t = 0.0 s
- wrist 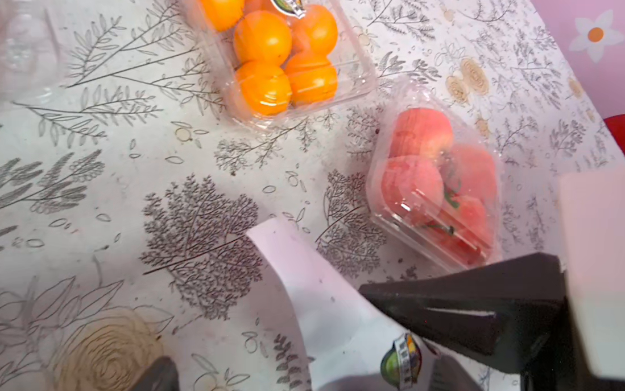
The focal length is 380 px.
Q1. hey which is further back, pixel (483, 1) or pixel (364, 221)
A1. pixel (483, 1)

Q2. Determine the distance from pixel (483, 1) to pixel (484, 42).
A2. about 3 inches

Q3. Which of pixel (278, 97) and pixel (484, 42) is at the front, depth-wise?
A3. pixel (278, 97)

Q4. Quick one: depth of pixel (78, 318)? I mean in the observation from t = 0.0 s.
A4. about 6 inches

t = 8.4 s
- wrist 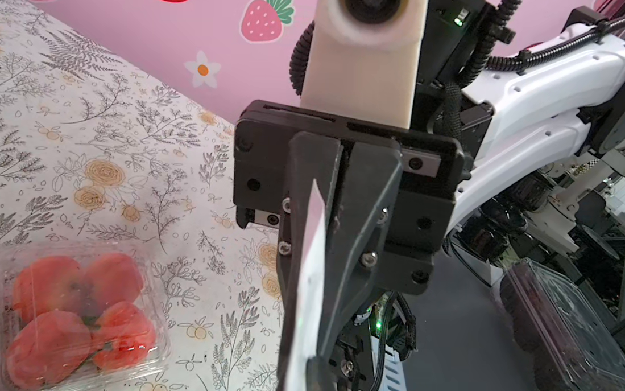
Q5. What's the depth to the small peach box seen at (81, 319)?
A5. about 10 inches

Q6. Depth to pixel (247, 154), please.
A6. about 6 inches

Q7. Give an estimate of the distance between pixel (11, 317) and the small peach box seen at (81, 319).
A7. about 2 inches

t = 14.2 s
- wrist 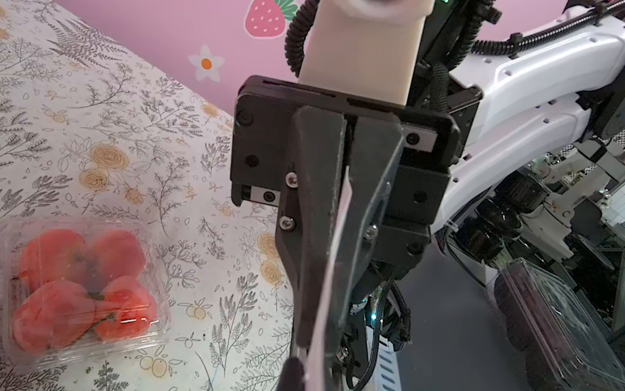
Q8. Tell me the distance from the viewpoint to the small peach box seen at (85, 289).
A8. about 10 inches

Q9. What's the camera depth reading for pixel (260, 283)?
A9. about 16 inches

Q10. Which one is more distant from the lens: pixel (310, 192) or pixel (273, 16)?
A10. pixel (273, 16)

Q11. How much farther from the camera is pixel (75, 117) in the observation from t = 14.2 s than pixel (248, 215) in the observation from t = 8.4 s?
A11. 9 inches

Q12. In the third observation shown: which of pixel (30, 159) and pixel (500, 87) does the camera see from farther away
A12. pixel (30, 159)

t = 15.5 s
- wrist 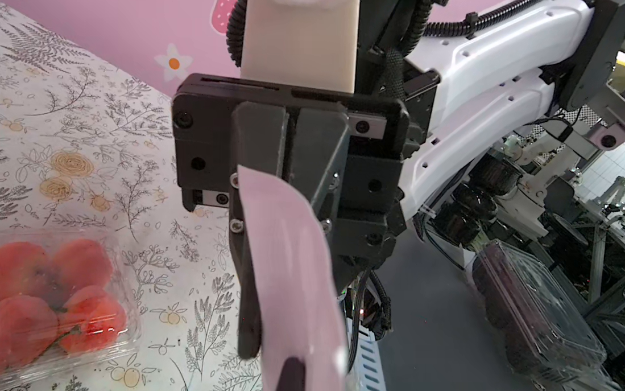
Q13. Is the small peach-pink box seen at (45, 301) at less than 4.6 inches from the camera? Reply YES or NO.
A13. NO

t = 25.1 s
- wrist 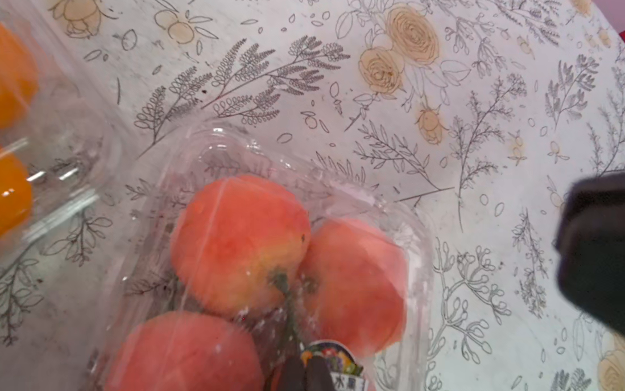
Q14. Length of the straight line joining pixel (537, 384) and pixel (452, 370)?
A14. about 2 inches

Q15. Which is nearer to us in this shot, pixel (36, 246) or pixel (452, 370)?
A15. pixel (36, 246)

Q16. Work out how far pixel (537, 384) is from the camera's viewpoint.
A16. about 8 inches

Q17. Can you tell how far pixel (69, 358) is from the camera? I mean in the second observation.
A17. about 9 inches

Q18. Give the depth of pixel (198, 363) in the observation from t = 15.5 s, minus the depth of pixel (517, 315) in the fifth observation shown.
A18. 4 inches

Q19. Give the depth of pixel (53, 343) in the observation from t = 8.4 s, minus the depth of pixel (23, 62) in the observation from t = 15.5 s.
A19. -9 inches

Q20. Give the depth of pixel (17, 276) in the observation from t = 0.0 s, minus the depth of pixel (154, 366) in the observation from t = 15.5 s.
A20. -6 inches

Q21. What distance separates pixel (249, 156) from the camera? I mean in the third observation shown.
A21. about 6 inches

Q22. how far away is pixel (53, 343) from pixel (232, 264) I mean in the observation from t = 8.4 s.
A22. about 7 inches

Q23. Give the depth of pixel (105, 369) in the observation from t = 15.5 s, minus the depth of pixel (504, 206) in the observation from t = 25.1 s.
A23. 2 inches

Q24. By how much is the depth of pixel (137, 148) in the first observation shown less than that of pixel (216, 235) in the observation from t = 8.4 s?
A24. 10 inches

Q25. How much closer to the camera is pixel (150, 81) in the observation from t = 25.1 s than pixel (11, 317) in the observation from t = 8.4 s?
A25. 4 inches

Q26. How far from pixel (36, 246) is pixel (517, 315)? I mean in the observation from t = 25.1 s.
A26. about 8 inches

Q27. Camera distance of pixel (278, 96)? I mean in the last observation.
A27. about 7 inches

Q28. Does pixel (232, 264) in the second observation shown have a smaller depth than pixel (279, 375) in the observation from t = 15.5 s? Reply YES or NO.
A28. NO

